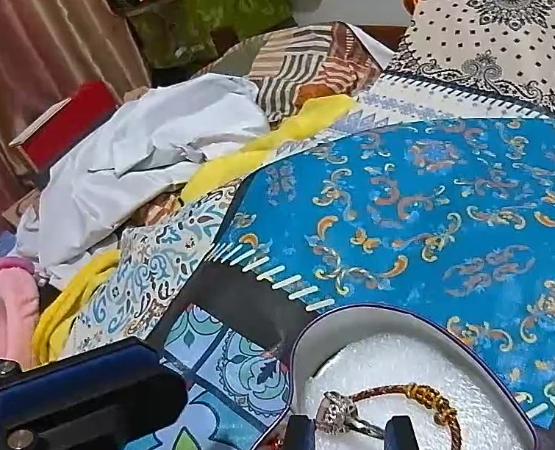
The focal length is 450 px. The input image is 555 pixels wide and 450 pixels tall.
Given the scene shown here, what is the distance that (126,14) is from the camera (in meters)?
1.51

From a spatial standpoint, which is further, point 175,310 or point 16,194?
point 16,194

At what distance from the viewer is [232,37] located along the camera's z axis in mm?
1218

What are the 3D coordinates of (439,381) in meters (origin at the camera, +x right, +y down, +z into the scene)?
(0.057, 0.054, 0.146)

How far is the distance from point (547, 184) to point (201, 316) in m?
0.21

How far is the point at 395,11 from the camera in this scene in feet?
4.72

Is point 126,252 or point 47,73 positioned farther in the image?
point 47,73

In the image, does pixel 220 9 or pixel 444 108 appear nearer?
pixel 444 108

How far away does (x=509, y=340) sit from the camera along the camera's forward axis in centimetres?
17.2

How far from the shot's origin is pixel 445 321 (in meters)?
0.19

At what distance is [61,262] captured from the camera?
2.111 ft

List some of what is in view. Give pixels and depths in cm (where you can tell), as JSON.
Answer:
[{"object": "bed", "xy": [431, 217], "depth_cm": 23.5}, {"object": "heart-shaped purple-rimmed jewelry box", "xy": [504, 415], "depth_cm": 12.5}, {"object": "red-and-gold beaded bracelet", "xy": [423, 397]}, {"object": "red box", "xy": [59, 125], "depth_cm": 104.9}, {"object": "silver stone ring", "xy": [339, 412]}]

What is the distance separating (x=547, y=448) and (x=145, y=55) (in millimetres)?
1838

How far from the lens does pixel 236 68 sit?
1051 mm

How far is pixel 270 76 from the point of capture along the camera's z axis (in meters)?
0.96

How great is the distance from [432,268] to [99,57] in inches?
68.50

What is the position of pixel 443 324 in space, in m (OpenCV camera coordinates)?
(0.074, 0.043, 0.191)

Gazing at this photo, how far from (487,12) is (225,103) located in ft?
1.79
